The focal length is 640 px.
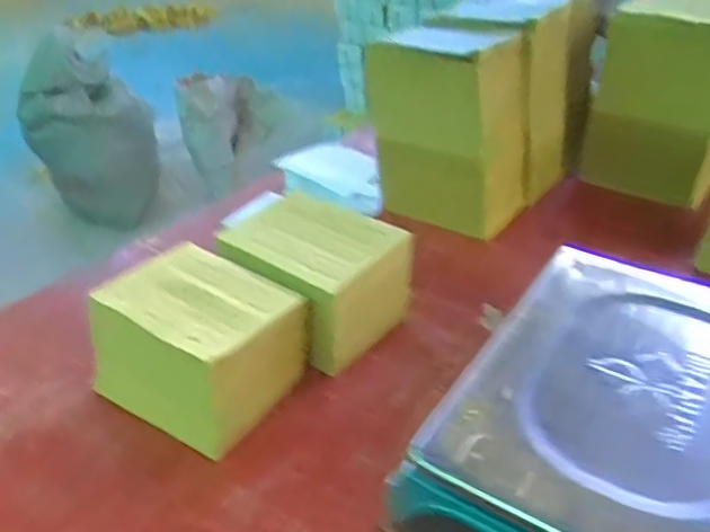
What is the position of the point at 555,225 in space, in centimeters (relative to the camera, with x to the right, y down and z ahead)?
(26.2, -5.2, 83.2)

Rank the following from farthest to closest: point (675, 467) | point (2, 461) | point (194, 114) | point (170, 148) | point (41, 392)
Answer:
point (170, 148) → point (194, 114) → point (41, 392) → point (2, 461) → point (675, 467)

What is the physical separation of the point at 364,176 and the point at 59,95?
65.49 inches

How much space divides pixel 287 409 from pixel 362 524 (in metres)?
0.136

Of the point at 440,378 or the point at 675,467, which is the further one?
the point at 440,378

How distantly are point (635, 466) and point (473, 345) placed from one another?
24.0 cm

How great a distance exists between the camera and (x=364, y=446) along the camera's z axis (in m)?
0.540

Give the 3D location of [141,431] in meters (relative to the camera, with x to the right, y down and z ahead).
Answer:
(-0.187, 0.145, 0.557)

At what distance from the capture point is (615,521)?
0.364 metres

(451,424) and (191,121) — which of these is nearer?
(451,424)

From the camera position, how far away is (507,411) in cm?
43.0

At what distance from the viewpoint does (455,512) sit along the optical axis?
0.400 metres

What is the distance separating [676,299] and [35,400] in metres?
0.573

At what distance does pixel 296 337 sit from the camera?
1.862ft

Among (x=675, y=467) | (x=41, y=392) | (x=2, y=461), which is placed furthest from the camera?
(x=41, y=392)

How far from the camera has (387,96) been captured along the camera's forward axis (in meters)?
0.763

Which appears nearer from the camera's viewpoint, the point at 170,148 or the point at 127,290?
the point at 127,290

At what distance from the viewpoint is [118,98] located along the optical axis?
226.4cm

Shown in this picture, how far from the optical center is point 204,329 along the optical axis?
522mm

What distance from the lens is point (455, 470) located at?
0.394m

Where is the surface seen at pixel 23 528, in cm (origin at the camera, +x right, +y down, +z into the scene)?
(-25.2, 19.9, 48.3)

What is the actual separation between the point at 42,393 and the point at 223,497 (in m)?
0.219

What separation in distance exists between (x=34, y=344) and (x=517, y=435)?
0.489 meters
